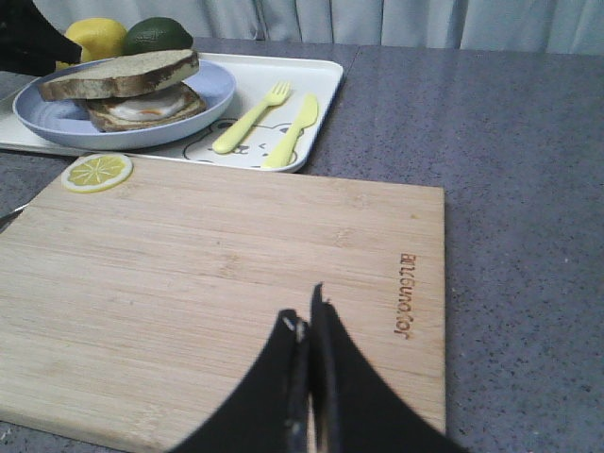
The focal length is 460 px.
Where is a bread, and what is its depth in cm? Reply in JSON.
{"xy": [145, 73], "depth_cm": 42.6}
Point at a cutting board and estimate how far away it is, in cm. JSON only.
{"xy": [145, 288], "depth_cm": 30.3}
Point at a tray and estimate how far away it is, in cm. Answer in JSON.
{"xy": [257, 75], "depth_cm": 60.5}
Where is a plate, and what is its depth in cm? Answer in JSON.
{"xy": [59, 122], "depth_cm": 49.8}
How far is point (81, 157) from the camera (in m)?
0.423
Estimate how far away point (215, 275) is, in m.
0.310
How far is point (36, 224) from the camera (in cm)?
35.9
